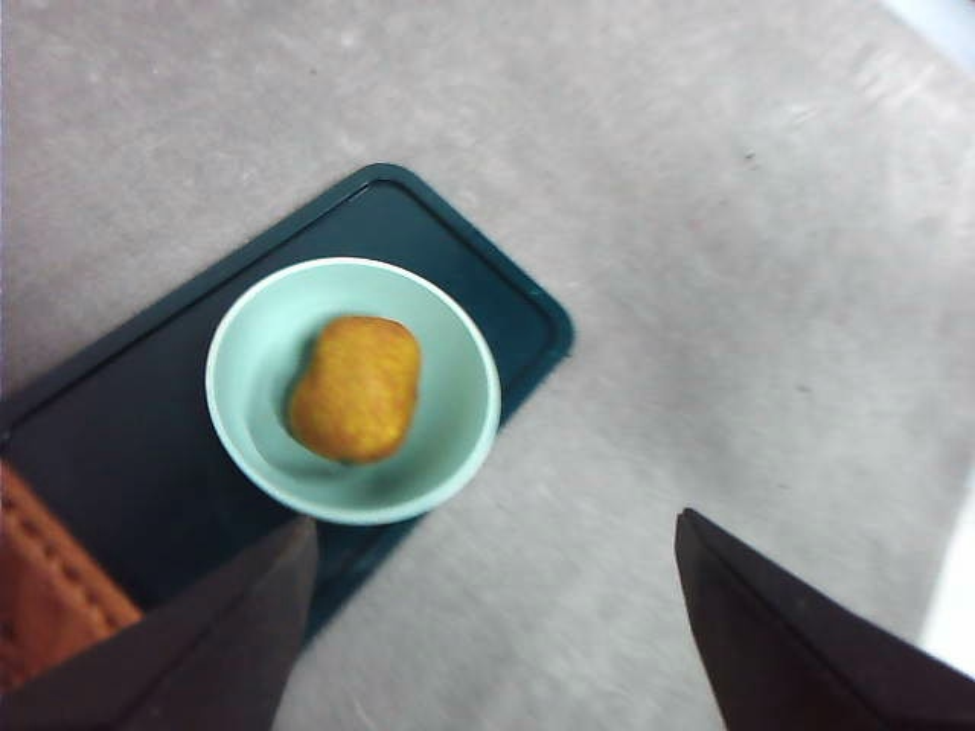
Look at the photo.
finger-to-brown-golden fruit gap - 19.2 cm
